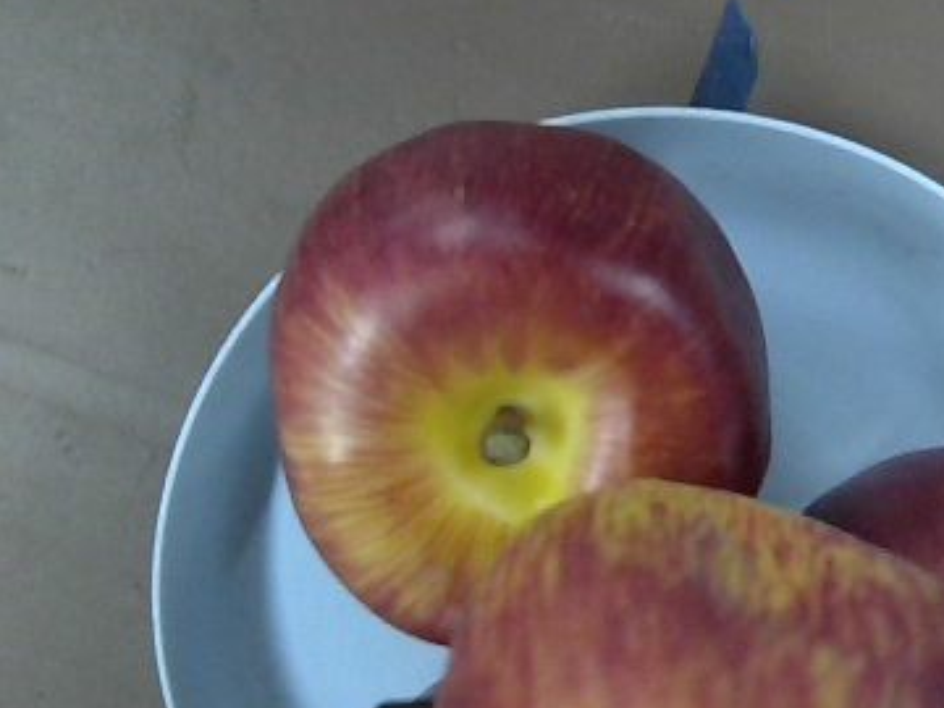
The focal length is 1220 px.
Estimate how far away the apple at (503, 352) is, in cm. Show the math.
Physical size ≈ 6.8 cm
Endpoints: (285, 459), (728, 243)
Size in pixels = √((728 − 285)² + (459 − 243)²) = 493 px
Depth = focal length × physical size ÷ size in pixels = 1220 × 6.8 ÷ 493 = 16.8 cm
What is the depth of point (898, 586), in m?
0.130
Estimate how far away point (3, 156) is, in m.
0.227
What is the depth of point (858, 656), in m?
0.118
